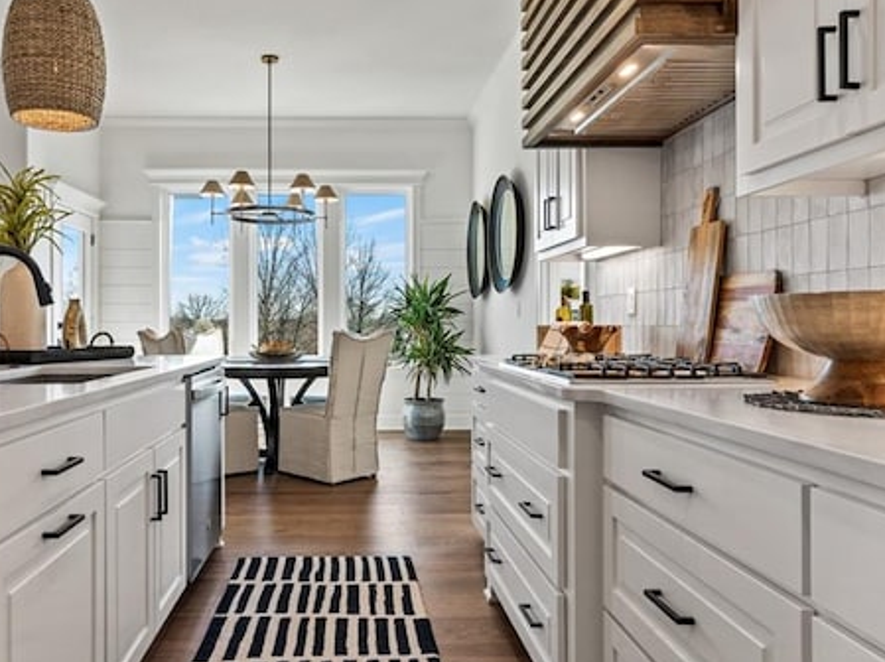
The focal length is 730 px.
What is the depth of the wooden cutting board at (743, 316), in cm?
216.6
